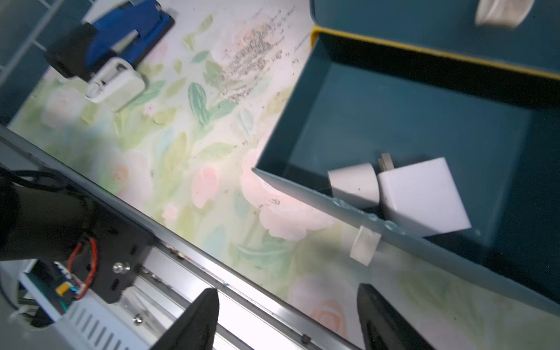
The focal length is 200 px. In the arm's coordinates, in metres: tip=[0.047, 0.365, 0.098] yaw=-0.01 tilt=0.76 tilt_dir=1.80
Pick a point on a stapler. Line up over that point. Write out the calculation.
Stapler: at (82, 55)
Where the gripper would land: (303, 268)
Error right in the picture ≈ -0.259 m
Error up in the picture ≈ 0.221 m
Picture right, in the arm's axes = (cos(yaw), sin(yaw)) = (cos(-0.01), sin(-0.01)) = (1.000, -0.010)
Picture up, in the arm's axes = (-sin(yaw), cos(yaw)) = (0.010, 1.000)
Move = error right · picture right + error up · picture up = -0.259 · (1.000, -0.010) + 0.221 · (0.010, 1.000) = (-0.257, 0.224) m
Target = tip + move = (0.047, 0.365) + (-0.257, 0.224) = (-0.210, 0.589) m
Length of the move = √((-0.257)² + 0.224²) = 0.341 m
Already lined up (within 0.02 m)? 0.341 ≥ 0.02, so no
